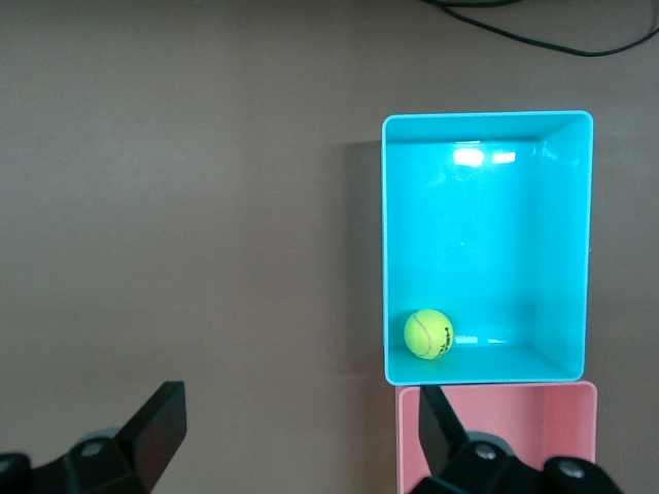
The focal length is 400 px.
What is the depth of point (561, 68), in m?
0.54
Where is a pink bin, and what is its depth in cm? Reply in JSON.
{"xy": [546, 421], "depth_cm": 57.7}
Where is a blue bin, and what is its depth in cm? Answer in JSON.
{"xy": [486, 190], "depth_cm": 55.6}
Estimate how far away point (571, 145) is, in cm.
47.9
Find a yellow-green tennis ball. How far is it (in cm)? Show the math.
Pixel: (428, 328)
Edge pixels: (411, 316), (446, 351)
Apparent size = sqrt((446 - 411)^2 + (351 - 316)^2) = 49 px
Actual size: about 6.2 cm
Distance from the camera = focal length * actual size / apparent size = 400 * 6.2 / 49 = 50.6 cm
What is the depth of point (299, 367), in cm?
58.1
